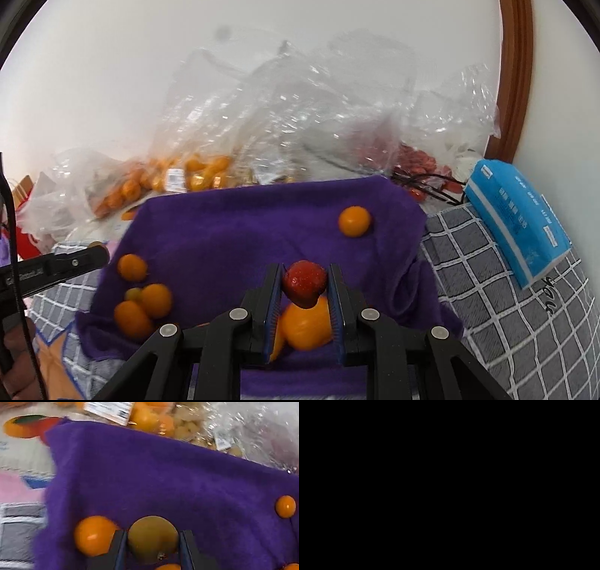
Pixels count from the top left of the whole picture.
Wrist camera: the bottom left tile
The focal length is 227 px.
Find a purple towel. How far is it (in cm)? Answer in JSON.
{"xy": [186, 481], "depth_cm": 25.4}
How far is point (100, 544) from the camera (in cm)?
15.3
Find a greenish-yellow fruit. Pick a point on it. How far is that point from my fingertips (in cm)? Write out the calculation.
Where the fingertips would meet: pixel (152, 538), depth ≈ 13.1 cm
Greenish-yellow fruit: pixel (152, 539), depth ≈ 10.9 cm
Forward = object depth - fingertip depth = 10.9 - 13.1 = -2.2 cm
Right of the fingertips ≈ 0.0 cm
Down from the fingertips ≈ -0.5 cm
Straight-line distance = √(forward² + right² + down²) = √((-2.2)² + 0.0² + (-0.5)²) = 2.3 cm
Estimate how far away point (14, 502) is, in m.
0.17
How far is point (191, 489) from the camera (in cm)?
25.1
